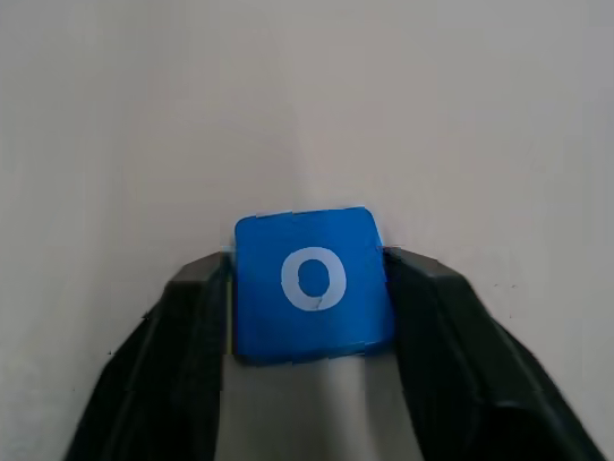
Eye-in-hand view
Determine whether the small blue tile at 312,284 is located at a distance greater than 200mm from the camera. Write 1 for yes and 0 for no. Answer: 0
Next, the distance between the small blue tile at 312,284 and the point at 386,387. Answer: 28mm.
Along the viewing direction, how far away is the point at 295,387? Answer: 97mm.
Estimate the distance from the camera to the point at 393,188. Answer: 119mm.
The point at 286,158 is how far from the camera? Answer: 122mm.
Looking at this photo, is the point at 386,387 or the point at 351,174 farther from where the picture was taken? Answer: The point at 351,174.
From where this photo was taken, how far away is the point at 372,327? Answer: 91mm.
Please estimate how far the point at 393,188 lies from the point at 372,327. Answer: 42mm.
